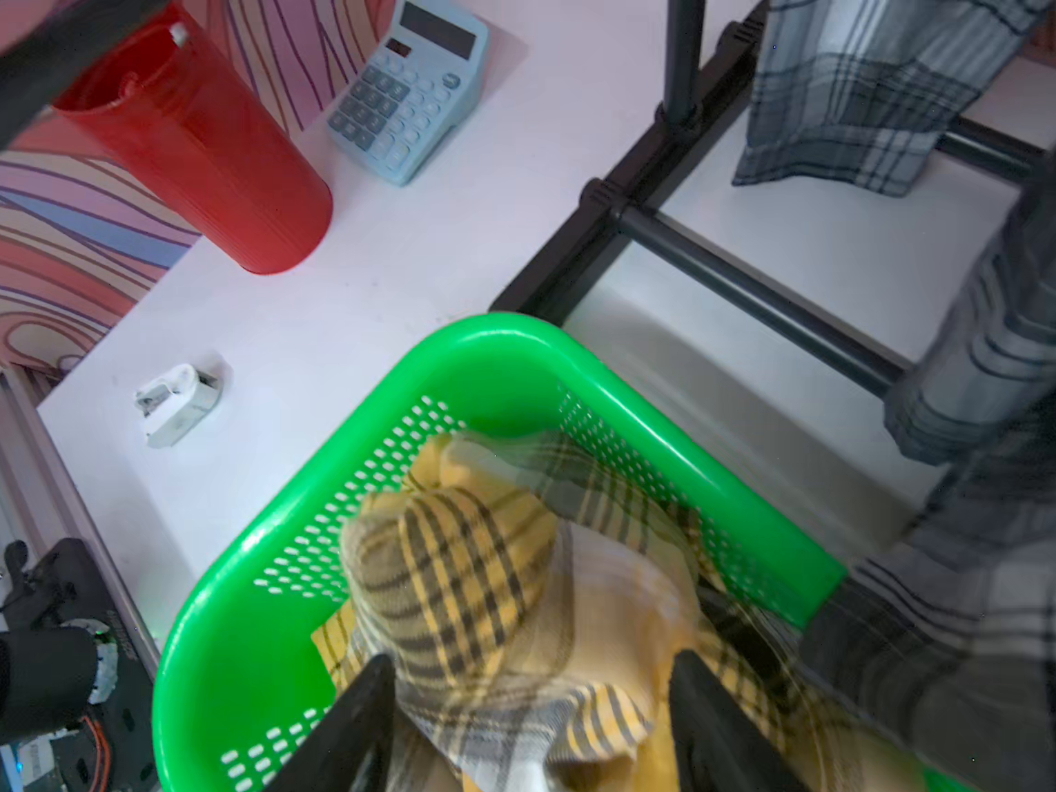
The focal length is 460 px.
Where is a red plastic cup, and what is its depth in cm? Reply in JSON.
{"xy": [161, 101], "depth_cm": 28.5}
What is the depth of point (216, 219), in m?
0.356
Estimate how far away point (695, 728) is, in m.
0.075
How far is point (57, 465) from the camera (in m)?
0.405
